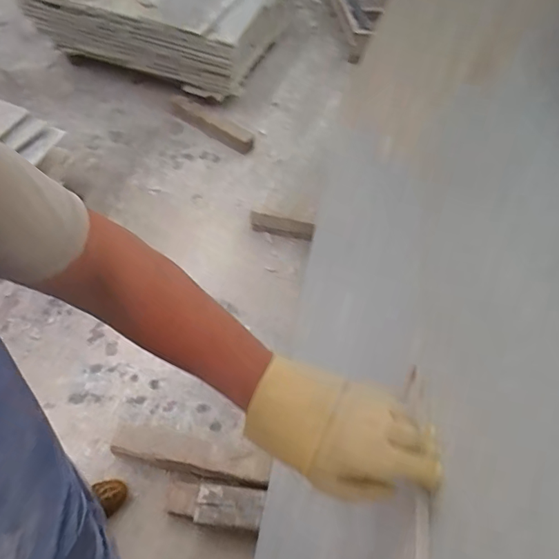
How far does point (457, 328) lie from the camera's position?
1.472m

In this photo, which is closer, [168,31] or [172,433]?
[172,433]

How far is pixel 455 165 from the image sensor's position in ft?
3.292

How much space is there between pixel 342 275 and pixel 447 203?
0.478 m

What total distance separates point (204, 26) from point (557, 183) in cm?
127.0

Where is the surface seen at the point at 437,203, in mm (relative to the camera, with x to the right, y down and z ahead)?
(403, -194, 1136)

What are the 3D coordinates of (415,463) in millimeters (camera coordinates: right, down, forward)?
(118, 160, 389)

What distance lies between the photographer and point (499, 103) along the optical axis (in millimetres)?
725

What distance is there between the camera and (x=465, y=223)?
4.037ft

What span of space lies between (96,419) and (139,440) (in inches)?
5.47

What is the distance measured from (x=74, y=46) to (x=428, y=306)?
1.688m

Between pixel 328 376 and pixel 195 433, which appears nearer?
pixel 328 376

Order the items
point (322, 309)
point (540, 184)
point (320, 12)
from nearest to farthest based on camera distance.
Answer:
1. point (540, 184)
2. point (322, 309)
3. point (320, 12)

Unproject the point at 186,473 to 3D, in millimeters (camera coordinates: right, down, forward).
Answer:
(-250, 522, 1204)

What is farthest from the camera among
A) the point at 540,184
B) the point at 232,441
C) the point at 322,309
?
the point at 322,309

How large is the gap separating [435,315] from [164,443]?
36.66 inches

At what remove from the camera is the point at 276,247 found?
62.43 inches

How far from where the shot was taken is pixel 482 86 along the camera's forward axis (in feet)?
2.264

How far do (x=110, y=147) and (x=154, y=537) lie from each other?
1323 mm

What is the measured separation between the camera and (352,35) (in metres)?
1.630

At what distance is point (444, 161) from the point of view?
101.6 cm

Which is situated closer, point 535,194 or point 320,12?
point 535,194

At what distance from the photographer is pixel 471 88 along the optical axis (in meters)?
0.723
